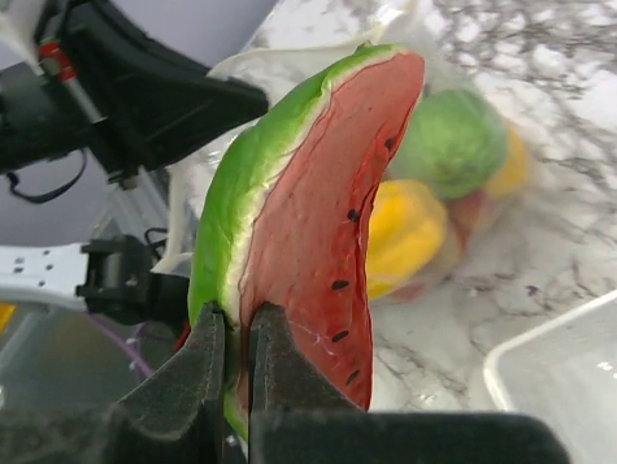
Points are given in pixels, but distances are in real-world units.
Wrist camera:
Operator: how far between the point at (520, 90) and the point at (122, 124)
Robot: 352 millimetres
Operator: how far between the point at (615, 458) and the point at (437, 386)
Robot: 129 millimetres
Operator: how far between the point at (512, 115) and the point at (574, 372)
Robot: 224 millimetres
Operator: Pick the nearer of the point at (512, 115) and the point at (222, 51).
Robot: The point at (512, 115)
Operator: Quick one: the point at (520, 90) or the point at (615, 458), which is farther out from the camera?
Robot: The point at (520, 90)
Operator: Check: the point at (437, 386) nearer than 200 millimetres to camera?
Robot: No
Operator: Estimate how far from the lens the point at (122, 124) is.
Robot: 283 millimetres
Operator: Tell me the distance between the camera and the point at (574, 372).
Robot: 374 millimetres
